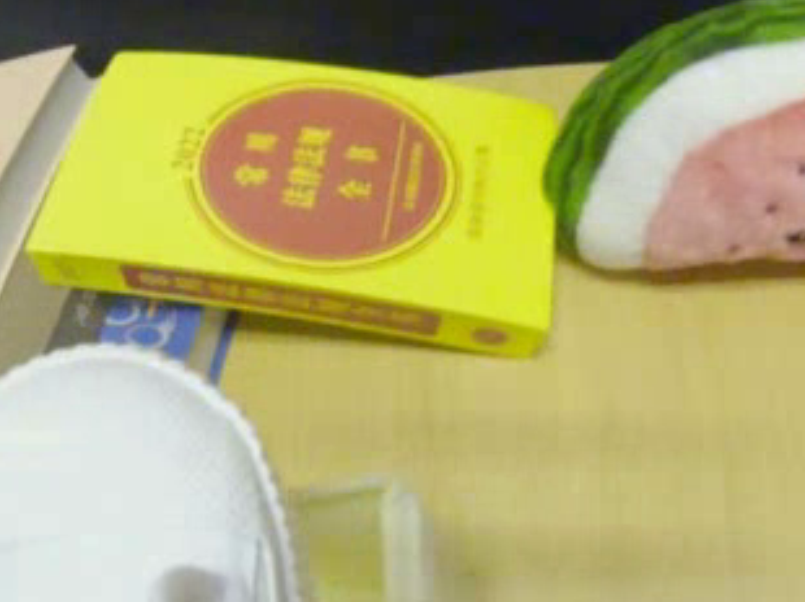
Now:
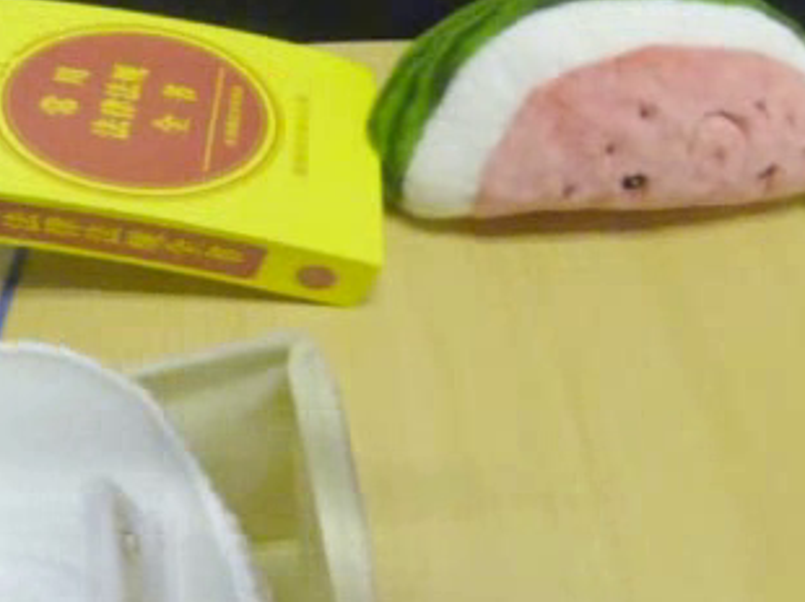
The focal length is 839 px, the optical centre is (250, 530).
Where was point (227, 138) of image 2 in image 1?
[406, 202]
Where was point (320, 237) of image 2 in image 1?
[490, 303]
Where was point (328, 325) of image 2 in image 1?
[502, 379]
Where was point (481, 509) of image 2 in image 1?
[621, 563]
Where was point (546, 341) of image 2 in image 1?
[709, 396]
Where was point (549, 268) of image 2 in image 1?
[723, 318]
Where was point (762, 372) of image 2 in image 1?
out of view
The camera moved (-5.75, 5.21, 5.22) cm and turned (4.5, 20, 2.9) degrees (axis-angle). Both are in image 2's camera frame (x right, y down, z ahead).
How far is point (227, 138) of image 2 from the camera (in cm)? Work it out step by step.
Same point in image 1: (406, 202)
Lens distortion: too large to triangulate
Depth: about 35.2 cm
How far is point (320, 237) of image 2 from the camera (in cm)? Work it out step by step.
Same point in image 1: (490, 303)
Lens distortion: too large to triangulate
Depth: about 34.6 cm
